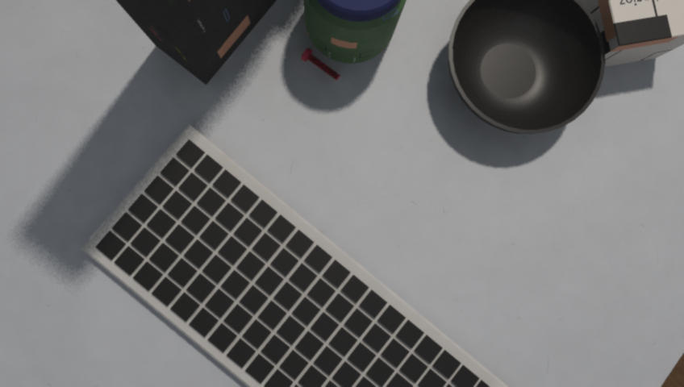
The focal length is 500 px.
distance camera the bolt at [319, 63] 41.7 centimeters.
How far is the surface at [619, 23] from where the picture was taken? 37.7 centimeters.
Pick the farther one: the bowl at [526, 62] or the surface at [144, 28]. The bowl at [526, 62].
For the log: distance between the bowl at [526, 62] and the bolt at [319, 63]? 18.0 centimeters.
please estimate depth for the surface at [88, 203] 40.7 centimeters.
